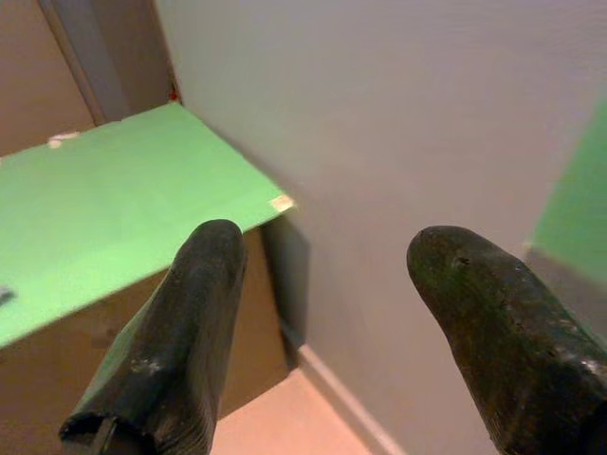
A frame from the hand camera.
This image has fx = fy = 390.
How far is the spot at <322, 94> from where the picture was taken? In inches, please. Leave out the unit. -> 15.3
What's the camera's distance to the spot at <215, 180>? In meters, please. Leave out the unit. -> 0.539
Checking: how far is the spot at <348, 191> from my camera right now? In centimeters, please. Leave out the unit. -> 42.5
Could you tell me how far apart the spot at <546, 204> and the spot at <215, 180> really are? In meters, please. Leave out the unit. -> 0.411
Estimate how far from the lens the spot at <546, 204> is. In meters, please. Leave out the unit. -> 0.247
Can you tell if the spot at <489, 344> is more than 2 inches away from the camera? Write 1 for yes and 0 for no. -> 1
